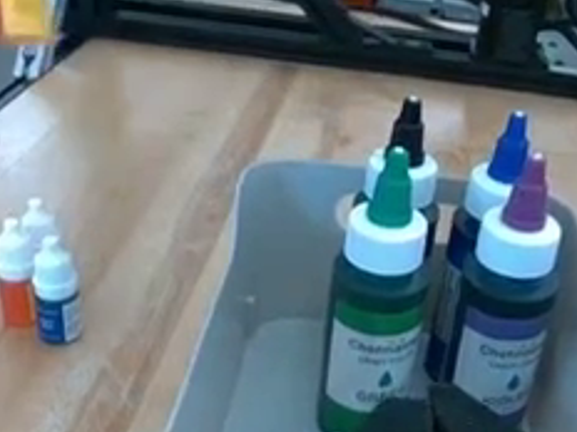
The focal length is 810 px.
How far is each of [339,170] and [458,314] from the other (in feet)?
0.309

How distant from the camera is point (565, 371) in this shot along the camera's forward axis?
0.291 metres

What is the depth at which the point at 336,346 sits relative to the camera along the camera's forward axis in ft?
0.950

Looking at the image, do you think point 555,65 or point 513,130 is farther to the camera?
point 555,65

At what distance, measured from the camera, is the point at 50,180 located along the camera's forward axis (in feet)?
1.610

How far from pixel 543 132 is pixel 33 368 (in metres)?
0.420

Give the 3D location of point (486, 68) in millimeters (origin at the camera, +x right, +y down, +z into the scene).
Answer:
(169, -125, 682)

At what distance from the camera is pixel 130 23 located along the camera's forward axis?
0.717 m

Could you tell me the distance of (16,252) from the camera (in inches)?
13.83

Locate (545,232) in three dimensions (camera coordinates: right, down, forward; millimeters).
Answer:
(87, 5, 264)

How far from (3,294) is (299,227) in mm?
133

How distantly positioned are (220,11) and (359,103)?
185mm

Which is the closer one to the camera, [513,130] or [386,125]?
[513,130]

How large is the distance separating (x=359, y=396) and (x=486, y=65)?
0.460 m

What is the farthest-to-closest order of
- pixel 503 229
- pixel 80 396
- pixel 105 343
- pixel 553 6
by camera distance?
pixel 553 6 → pixel 105 343 → pixel 80 396 → pixel 503 229

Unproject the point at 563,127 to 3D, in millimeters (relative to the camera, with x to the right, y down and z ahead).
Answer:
(215, -69, 618)

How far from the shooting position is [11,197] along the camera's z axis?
0.470 metres

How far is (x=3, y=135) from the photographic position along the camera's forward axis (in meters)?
0.541

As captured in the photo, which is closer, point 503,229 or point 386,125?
point 503,229

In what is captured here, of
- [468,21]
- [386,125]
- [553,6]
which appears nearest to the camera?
[386,125]

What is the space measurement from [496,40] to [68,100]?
35.0 cm

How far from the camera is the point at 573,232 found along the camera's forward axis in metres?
0.306

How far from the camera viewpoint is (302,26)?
0.726m
